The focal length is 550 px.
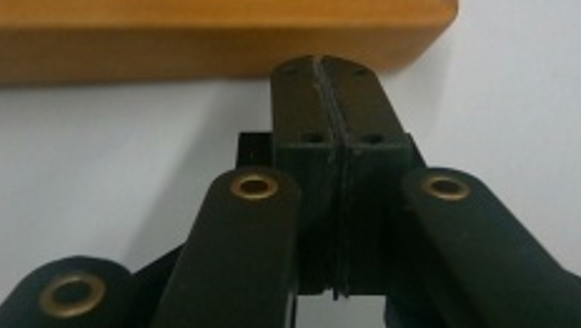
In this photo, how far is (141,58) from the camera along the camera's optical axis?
9.9cm

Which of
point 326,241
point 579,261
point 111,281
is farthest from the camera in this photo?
point 579,261

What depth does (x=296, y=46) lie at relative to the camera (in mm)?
100

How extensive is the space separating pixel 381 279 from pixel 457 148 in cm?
5.7

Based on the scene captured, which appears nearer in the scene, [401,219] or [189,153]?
[401,219]

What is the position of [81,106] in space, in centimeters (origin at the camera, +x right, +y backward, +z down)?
(-4.1, -10.4, -1.1)

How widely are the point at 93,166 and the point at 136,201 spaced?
1.0 cm

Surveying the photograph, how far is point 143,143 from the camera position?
0.10 meters

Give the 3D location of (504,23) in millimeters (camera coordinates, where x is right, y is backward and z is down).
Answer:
(59, -148, -39)

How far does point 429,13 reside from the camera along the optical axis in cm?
11.0

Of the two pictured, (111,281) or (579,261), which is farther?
(579,261)

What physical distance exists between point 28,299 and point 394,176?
0.05 metres

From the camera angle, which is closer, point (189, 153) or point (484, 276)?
point (484, 276)

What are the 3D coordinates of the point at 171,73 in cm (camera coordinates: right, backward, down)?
(-2.4, -10.7, -1.8)

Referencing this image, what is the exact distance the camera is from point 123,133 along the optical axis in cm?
10.5

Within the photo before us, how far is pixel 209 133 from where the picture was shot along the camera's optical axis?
0.361 ft

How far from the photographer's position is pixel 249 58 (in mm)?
103

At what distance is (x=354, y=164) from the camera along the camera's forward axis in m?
0.07

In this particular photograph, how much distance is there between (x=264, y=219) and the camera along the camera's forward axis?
63 mm

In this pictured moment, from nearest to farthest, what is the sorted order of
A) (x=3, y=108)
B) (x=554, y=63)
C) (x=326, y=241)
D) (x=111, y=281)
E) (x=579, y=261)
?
(x=111, y=281), (x=326, y=241), (x=3, y=108), (x=579, y=261), (x=554, y=63)

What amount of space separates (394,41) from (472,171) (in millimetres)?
38

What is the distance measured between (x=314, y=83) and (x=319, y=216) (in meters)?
0.03
